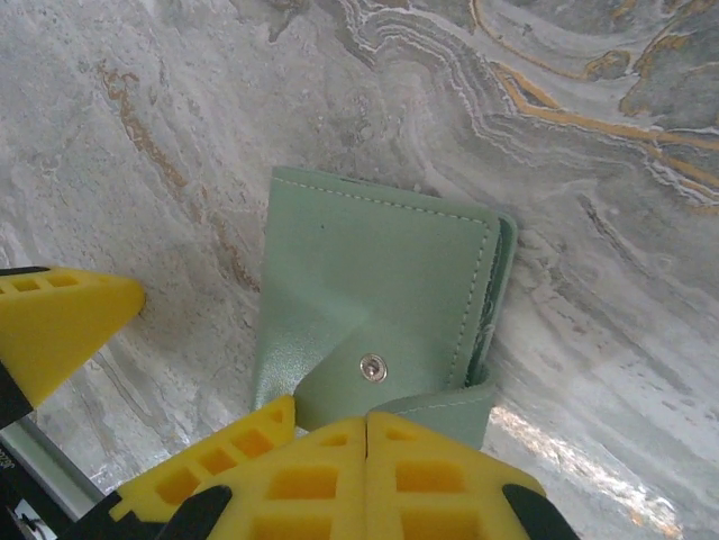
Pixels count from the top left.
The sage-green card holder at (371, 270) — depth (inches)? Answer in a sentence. Measured from the camera, the sage-green card holder at (371, 270) is 4.9 in away.
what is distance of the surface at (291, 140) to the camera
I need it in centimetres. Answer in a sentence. The distance from the camera to the surface at (291, 140) is 15.1 cm.
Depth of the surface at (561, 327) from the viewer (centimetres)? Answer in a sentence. From the lens, the surface at (561, 327) is about 12.0 cm away.
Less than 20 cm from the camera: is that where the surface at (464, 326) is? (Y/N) Y
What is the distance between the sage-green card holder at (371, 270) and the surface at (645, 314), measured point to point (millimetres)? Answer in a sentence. Measured in 3D, the distance from the sage-green card holder at (371, 270) to the surface at (645, 314) is 72 mm.
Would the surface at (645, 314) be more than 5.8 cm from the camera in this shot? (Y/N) Y
